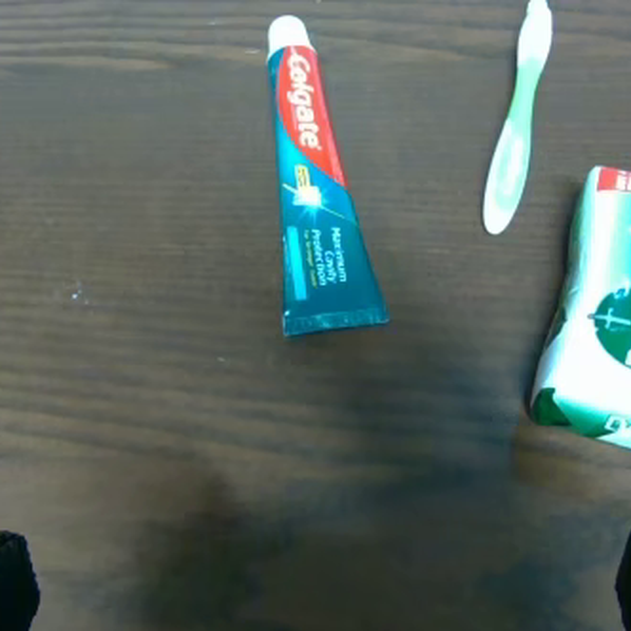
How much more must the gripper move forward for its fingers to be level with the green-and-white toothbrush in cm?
16.5 centimetres
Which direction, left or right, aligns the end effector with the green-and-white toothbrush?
right
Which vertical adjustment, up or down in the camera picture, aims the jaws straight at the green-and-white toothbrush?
up
